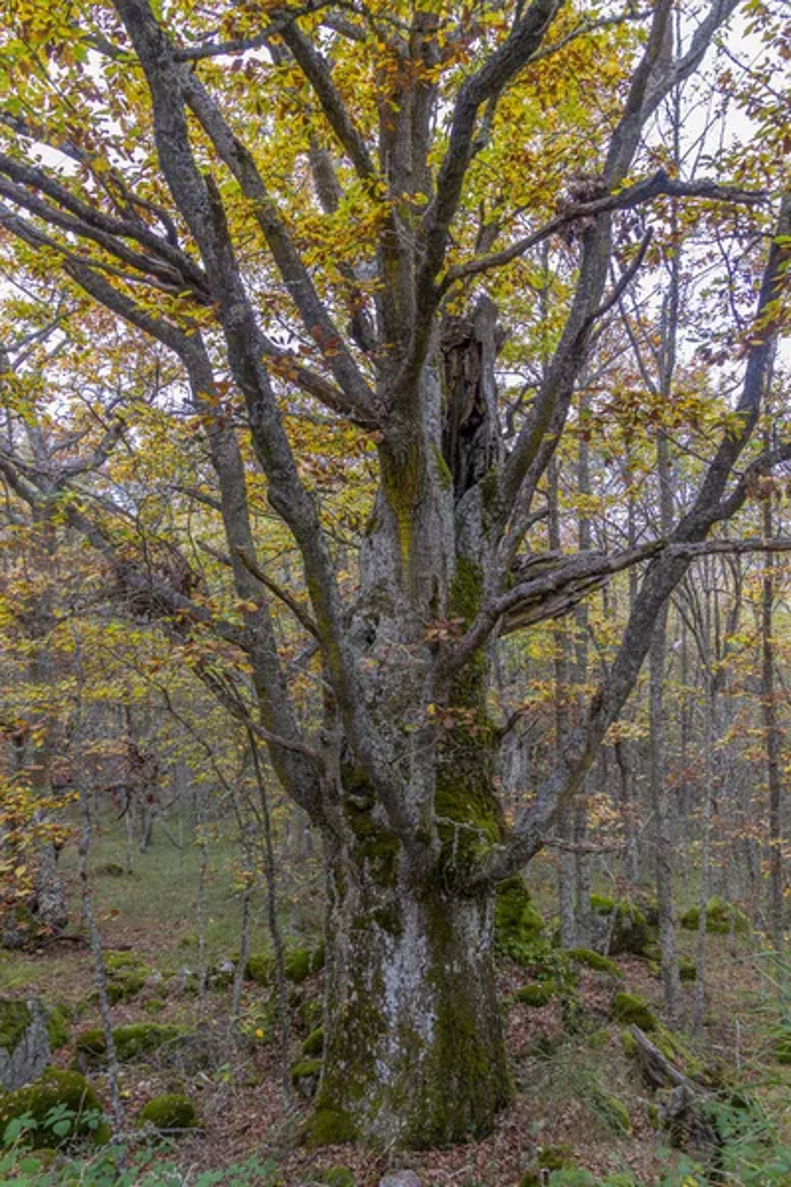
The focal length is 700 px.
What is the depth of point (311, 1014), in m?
7.314
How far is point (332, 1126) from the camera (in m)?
4.418
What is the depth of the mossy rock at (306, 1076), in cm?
578.5
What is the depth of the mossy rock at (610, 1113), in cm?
487.5
